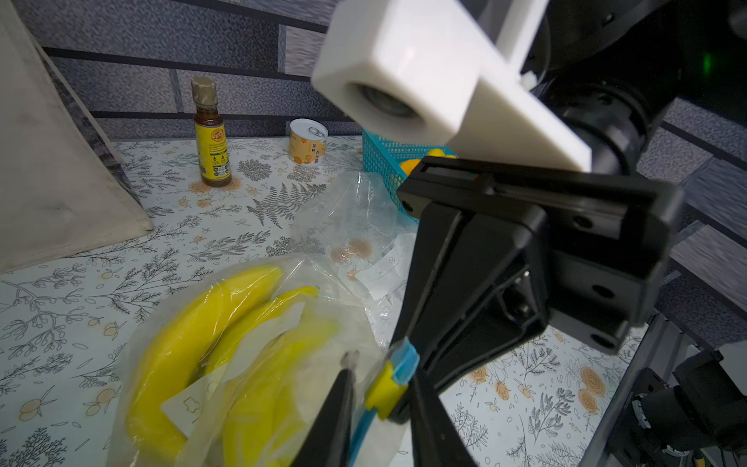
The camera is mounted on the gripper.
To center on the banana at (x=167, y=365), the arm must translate left.
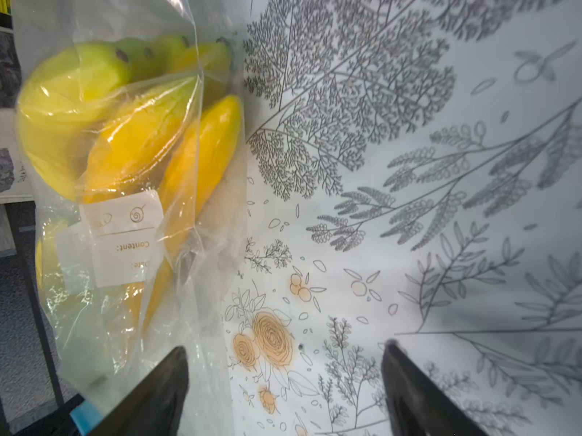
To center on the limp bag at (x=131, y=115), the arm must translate left.
